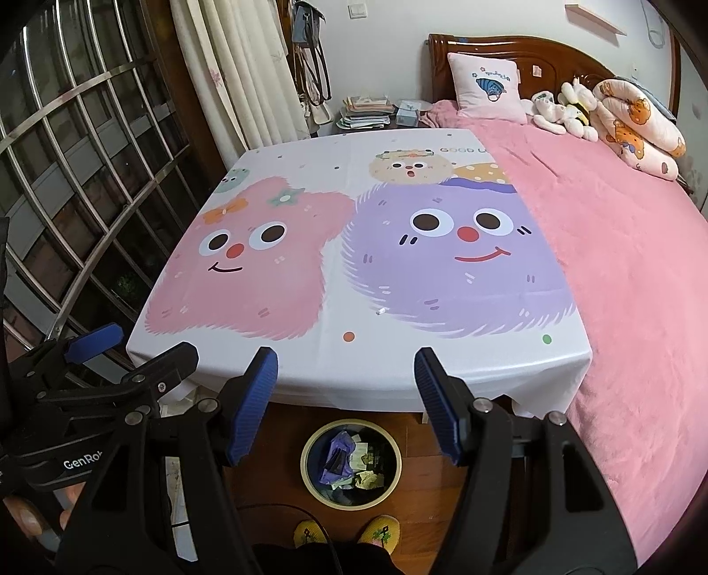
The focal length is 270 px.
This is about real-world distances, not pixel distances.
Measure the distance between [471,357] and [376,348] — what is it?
0.339 feet

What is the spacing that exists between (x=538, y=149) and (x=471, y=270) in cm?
89.9

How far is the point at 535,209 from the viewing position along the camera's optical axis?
0.571 metres

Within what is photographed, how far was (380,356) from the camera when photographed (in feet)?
0.913

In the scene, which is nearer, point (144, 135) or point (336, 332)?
point (336, 332)

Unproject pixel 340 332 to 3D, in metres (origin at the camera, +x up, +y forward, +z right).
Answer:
(-0.063, 0.304, -0.008)

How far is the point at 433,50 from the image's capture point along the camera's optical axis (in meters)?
0.998

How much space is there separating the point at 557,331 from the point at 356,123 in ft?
4.074

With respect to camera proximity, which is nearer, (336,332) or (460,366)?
(460,366)

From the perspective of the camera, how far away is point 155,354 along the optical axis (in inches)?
12.47

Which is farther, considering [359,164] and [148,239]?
[148,239]

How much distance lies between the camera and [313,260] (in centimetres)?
38.4

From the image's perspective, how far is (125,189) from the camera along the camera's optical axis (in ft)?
1.798

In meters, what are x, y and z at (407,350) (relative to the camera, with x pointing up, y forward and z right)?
(-0.079, 0.277, 0.064)

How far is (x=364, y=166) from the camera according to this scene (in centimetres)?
54.2

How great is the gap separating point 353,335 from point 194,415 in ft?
0.783

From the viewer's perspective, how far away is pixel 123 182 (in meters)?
0.543
